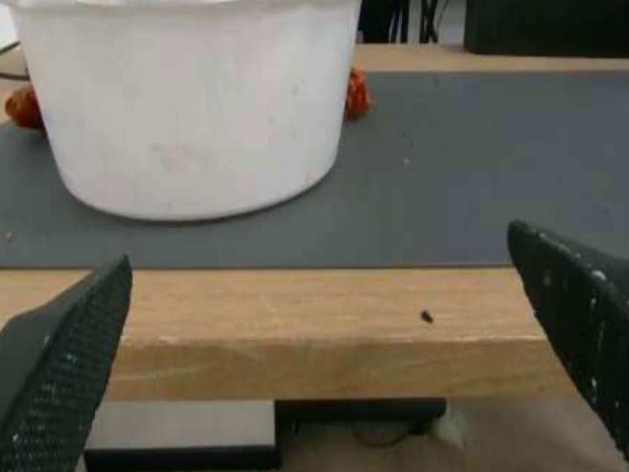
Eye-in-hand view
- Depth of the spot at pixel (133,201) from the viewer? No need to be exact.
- Roughly 235 millimeters from the viewpoint.
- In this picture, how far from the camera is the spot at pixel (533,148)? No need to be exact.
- I'd say 343 millimeters.
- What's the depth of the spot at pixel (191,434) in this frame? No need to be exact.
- 1049 millimeters from the camera.
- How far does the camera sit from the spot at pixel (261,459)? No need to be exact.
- 1069 millimeters or so.
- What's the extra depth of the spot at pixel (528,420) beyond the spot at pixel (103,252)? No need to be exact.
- It's 1009 millimeters farther away.
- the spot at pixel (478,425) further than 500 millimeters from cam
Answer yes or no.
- Yes.
